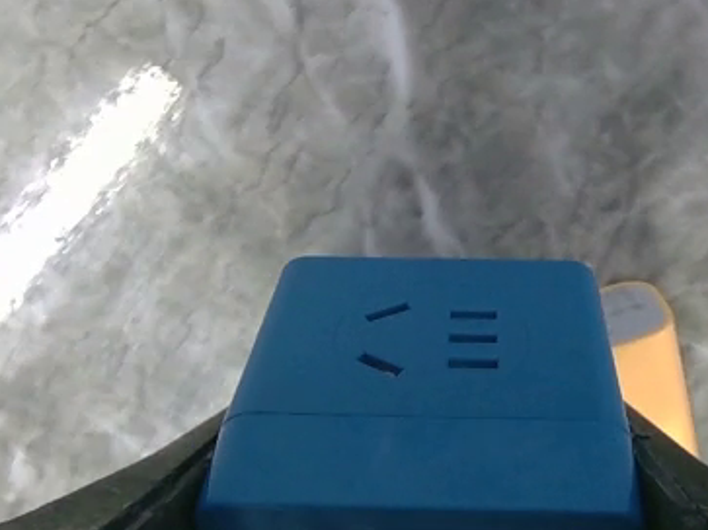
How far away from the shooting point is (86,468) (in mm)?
202

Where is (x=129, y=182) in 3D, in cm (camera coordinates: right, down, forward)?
(-4.7, -1.7, 17.2)

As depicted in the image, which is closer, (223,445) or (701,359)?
(223,445)

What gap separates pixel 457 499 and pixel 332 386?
0.087 ft

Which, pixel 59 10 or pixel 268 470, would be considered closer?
pixel 268 470

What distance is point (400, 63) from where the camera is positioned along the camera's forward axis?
0.529 ft

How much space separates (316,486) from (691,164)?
0.393 feet

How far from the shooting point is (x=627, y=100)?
163 mm

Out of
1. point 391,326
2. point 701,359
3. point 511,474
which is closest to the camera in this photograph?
point 511,474

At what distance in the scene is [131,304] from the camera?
0.184 metres

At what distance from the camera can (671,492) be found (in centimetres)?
8.9

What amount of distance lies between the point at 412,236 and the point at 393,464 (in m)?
0.085

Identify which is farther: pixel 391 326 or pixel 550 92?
pixel 550 92

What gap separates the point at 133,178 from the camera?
0.172m

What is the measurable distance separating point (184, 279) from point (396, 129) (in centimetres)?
5.9

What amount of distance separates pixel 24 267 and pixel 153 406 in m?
0.043

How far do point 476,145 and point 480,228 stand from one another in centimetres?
1.9

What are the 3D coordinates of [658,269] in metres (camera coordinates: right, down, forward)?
(0.073, 0.001, 0.178)

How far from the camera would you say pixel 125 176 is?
0.172m

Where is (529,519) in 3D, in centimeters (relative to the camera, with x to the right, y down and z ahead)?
(2.1, 3.1, 9.1)

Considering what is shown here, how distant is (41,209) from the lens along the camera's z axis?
0.574 feet

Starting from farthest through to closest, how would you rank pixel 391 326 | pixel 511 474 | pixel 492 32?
1. pixel 492 32
2. pixel 391 326
3. pixel 511 474

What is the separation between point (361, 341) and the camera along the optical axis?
0.118 meters
